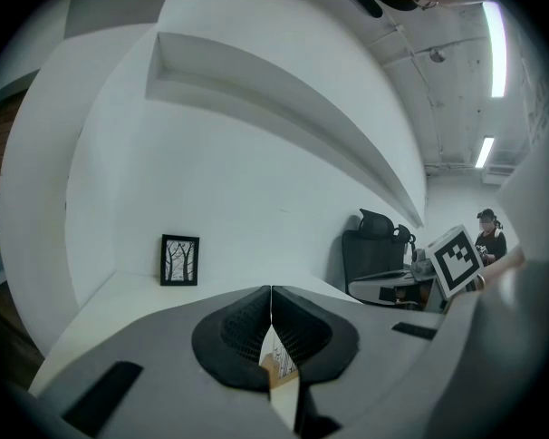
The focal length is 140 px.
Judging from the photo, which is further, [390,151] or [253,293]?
[390,151]

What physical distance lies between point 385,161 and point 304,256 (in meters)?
0.801

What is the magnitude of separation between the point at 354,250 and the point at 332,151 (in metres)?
0.560

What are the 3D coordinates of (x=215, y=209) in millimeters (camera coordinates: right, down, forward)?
(-191, -31, 417)

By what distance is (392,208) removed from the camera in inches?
49.12

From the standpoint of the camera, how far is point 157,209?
1.078 ft

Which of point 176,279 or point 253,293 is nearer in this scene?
point 253,293

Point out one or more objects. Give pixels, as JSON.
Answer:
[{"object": "distant person", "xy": [487, 234]}]

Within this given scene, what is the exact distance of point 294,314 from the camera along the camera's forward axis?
0.255 ft

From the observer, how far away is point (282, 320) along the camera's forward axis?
3.50 inches

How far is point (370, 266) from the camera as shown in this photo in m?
0.748

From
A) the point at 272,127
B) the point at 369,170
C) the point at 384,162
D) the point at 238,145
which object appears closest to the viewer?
the point at 238,145

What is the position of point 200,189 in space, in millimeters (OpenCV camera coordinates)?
(-229, -95, 388)

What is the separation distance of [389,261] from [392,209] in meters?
0.710

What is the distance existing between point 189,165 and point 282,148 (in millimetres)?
349

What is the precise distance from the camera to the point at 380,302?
14.8cm

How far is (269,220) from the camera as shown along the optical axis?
1.702 feet

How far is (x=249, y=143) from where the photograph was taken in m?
0.446
